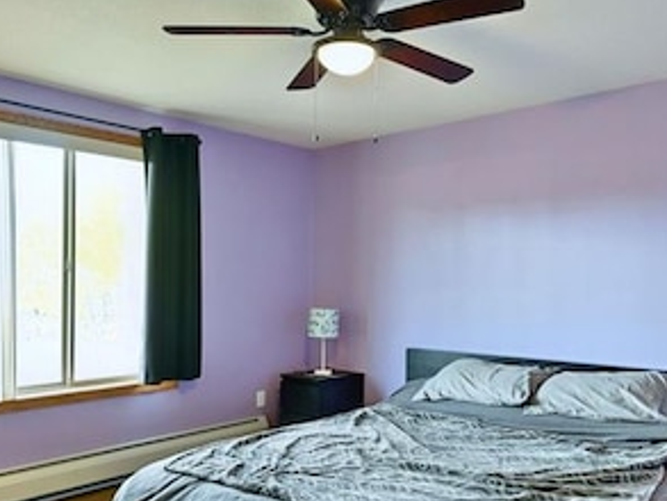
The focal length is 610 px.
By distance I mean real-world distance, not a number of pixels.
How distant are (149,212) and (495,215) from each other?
7.54 feet

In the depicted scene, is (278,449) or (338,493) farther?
(278,449)

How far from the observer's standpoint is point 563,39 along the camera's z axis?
113 inches

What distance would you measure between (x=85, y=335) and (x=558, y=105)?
3.33 meters

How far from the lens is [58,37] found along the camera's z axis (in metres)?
2.94

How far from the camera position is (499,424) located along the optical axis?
3.14 meters

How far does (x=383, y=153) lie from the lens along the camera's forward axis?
4754 millimetres

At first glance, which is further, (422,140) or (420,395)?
(422,140)

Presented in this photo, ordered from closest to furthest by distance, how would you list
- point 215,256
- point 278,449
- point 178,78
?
point 278,449
point 178,78
point 215,256

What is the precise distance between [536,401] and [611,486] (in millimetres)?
1161

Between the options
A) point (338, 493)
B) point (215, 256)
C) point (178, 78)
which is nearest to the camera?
point (338, 493)

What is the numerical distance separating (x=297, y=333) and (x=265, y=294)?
48cm

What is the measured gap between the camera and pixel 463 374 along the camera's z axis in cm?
368

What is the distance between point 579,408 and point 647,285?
86 centimetres

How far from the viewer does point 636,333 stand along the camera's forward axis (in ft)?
11.3

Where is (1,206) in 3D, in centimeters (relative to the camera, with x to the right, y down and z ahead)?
(-187, -24, 352)

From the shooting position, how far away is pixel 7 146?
360 centimetres

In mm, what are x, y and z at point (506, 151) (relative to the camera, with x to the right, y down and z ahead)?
(1161, -650, 4074)

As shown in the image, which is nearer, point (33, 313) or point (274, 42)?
point (274, 42)

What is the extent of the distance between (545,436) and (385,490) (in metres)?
1.10

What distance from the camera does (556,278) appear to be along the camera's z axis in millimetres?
3781

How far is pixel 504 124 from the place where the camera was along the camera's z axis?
161 inches

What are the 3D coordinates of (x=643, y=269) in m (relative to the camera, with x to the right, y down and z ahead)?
(1.78, 0.12, 3.44)
